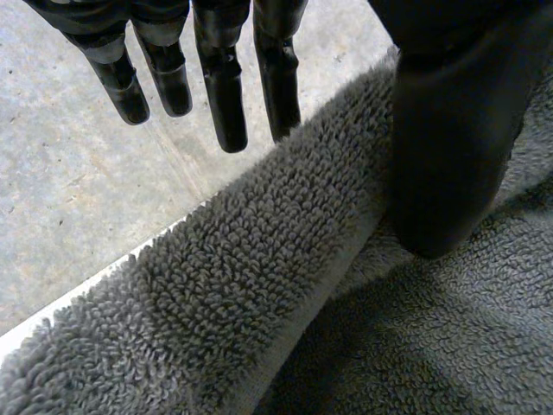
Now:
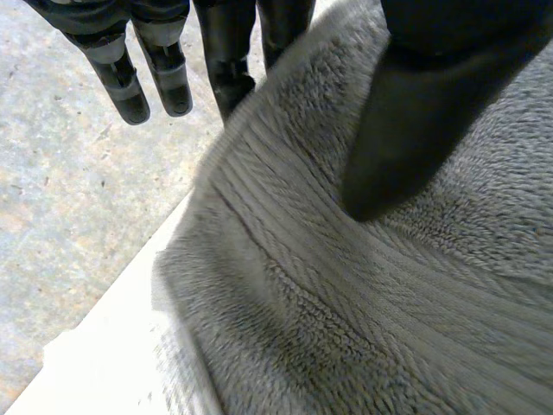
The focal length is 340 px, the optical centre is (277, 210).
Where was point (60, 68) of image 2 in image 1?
[55, 122]
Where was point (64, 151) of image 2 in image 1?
[36, 189]
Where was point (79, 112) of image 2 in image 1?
[59, 160]
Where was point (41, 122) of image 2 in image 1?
[24, 161]
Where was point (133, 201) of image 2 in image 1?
[83, 243]
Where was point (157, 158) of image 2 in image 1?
[117, 212]
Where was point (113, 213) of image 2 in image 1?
[61, 250]
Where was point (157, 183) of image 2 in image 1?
[110, 233]
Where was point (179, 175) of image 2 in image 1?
[132, 231]
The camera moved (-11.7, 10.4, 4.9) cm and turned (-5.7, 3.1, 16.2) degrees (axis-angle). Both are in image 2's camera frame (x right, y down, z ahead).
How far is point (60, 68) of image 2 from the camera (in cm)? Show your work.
Same point in image 1: (55, 122)
Lens distortion: small
Without the rotation = (55, 122) rotated by (5.7, -3.1, -16.2) degrees = (1, 154)
Parallax in y = 154 − 68 = 86 px
Pixels from centre = 154 − 210 = -56 px
Depth = (focal length × move down − pixels from centre × move ahead) / parallax = (340 × 10.4 − (-56) × 4.9) / 86 = (3536 − (-274.4)) / 86 = 3810.4 / 86 = 44.3 cm
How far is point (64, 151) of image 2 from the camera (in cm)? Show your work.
Same point in image 1: (36, 189)
Lens distortion: small
Without the rotation = (36, 189) rotated by (5.7, -3.1, -16.2) degrees = (6, 228)
Parallax in y = 228 − 151 = 77 px
Pixels from centre = 228 − 210 = 18 px
Depth = (focal length × move down − pixels from centre × move ahead) / parallax = (340 × 10.4 − 18 × 4.9) / 77 = (3536 − 88.2) / 77 = 3447.8 / 77 = 44.8 cm
